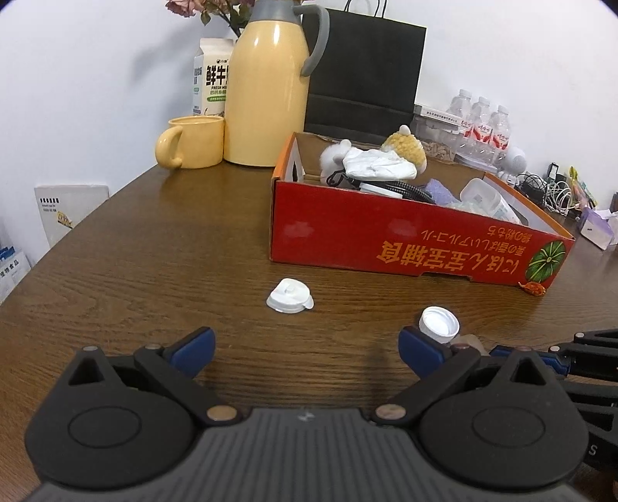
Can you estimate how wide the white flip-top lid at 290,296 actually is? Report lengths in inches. ~1.2 in
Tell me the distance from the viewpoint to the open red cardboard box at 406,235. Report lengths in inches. ~8.5 in
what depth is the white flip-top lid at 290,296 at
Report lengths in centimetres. ~19.2 cm
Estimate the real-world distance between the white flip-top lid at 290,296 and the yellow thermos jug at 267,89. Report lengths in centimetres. ~34.3 cm
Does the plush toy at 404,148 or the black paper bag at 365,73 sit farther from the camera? the black paper bag
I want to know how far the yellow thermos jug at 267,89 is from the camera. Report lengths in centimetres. ~38.1 cm
